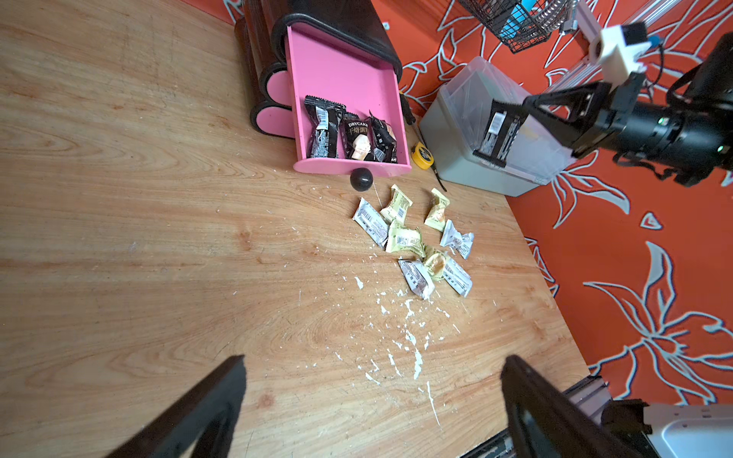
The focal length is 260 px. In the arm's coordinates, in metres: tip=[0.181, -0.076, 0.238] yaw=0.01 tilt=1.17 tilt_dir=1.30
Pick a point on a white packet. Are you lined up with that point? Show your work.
White packet: pixel (416, 274)
Where the gripper would land, going straight down: (246, 396)
Offset right in the image ≈ 0.222 m
Offset up in the image ≈ 0.168 m
Image right, in the arm's axes = (cos(yaw), sin(yaw)) = (cos(0.01), sin(0.01)) = (1.000, 0.010)
Image up, in the arm's axes = (-sin(yaw), cos(yaw)) = (-0.010, 1.000)
Move = offset right · image right + offset up · image up = 0.222 · (1.000, 0.010) + 0.168 · (-0.010, 1.000) = (0.220, 0.170) m
Target = tip + move = (0.181, -0.076) + (0.220, 0.170) = (0.401, 0.094) m
Distance to move = √(0.220² + 0.170²) = 0.278 m
Lined up (within 0.02 m)? 0.278 ≥ 0.02, so no
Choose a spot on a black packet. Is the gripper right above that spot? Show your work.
Black packet: pixel (326, 112)
Where the gripper would land, going straight down: (246, 396)
Offset right in the image ≈ -0.002 m
Offset up in the image ≈ 0.278 m
Image right, in the arm's axes = (cos(yaw), sin(yaw)) = (cos(0.01), sin(0.01)) = (1.000, 0.010)
Image up, in the arm's axes = (-sin(yaw), cos(yaw)) = (-0.010, 1.000)
Move = offset right · image right + offset up · image up = -0.002 · (1.000, 0.010) + 0.278 · (-0.010, 1.000) = (-0.005, 0.278) m
Target = tip + move = (0.181, -0.076) + (-0.005, 0.278) = (0.176, 0.202) m
Distance to move = √((-0.005)² + 0.278²) = 0.278 m
Lined up (within 0.02 m)? 0.278 ≥ 0.02, so no
